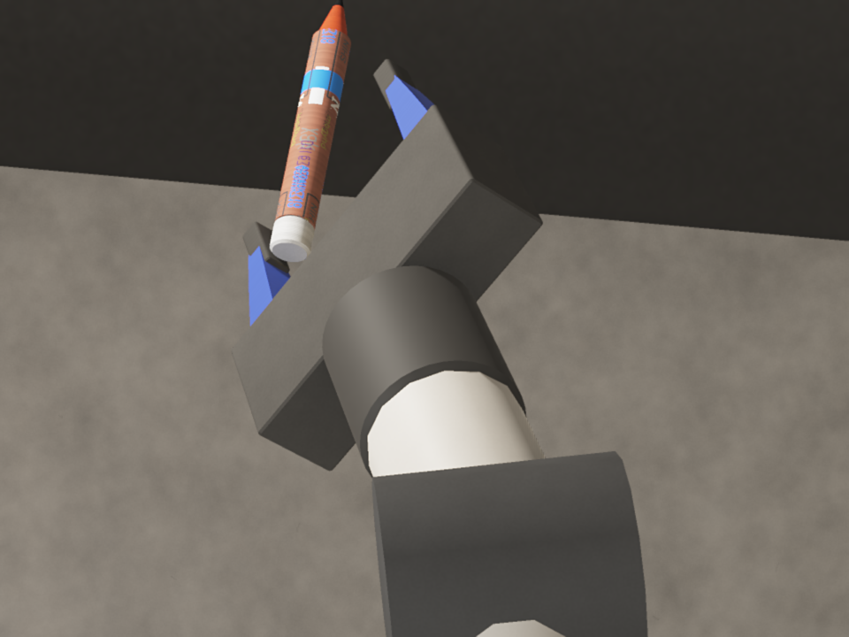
Q: How far into the scene is point (615, 487), counting from the camera?
[A] 73 centimeters
[B] 49 centimeters
A: [A]
Q: How far back from the lens is the marker seen at (311, 139)?
[A] 159 centimeters
[B] 95 centimeters
A: [B]
Q: point (403, 601) vs point (519, 36), which is further away
[A] point (519, 36)
[B] point (403, 601)
A: [A]
Q: Tell me how far into the scene point (130, 112) sits, measured from the camera.
[A] 174 centimeters
[B] 89 centimeters
A: [A]
Q: How far from the camera would you say point (349, 26) is?
[A] 282 centimeters
[B] 557 centimeters
[C] 72 centimeters
[D] 143 centimeters
A: [D]
Q: How far does point (487, 205) lie from the point of view of this shot?
[A] 83 centimeters
[B] 18 centimeters
[C] 39 centimeters
[D] 178 centimeters
A: [A]
